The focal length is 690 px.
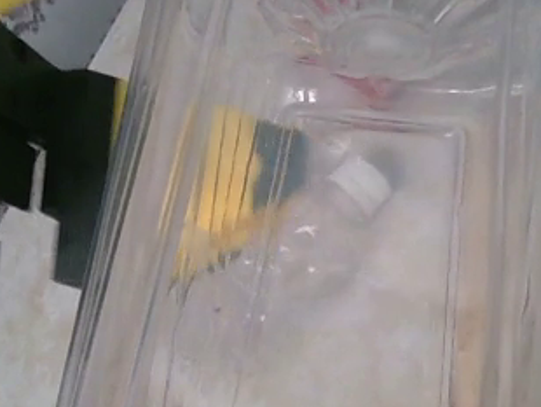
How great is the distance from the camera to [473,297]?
0.07 m

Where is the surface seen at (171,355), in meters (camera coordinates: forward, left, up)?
(0.073, 0.011, -0.016)

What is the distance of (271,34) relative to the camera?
0.09 metres

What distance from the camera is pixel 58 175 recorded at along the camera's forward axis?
197 mm

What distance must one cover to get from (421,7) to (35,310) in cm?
55.3

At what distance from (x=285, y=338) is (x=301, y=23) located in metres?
0.04

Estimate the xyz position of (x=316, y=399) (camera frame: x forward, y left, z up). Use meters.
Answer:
(0.071, -0.005, -0.021)

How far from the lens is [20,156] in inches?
7.65

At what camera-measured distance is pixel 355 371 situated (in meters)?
0.07

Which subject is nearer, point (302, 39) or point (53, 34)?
point (302, 39)

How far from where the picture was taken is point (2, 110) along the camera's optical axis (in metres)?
0.18

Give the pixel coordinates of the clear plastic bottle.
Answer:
[334, 278]

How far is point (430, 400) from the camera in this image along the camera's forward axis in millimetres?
69

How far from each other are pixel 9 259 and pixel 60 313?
4.47 inches

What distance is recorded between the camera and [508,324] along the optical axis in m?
0.07

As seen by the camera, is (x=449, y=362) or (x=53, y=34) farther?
(x=53, y=34)

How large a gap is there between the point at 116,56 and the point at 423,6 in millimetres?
627
